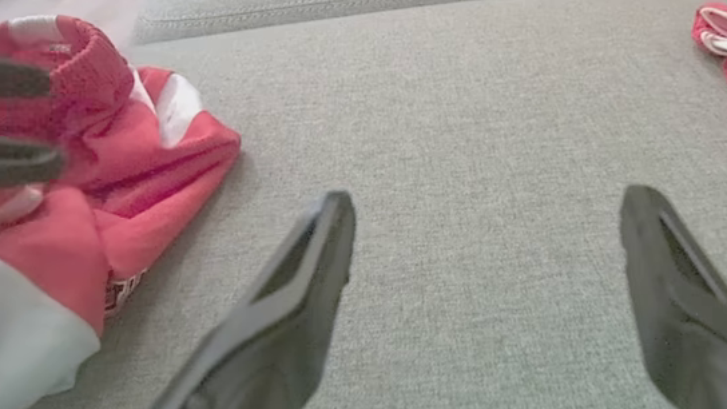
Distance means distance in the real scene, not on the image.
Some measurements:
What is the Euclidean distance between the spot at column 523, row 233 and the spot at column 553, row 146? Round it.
6 cm
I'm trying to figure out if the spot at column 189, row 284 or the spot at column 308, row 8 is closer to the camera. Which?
the spot at column 189, row 284
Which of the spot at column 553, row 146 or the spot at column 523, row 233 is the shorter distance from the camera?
the spot at column 523, row 233
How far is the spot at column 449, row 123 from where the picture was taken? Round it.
30 cm
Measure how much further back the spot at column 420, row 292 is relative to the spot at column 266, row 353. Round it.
14 cm
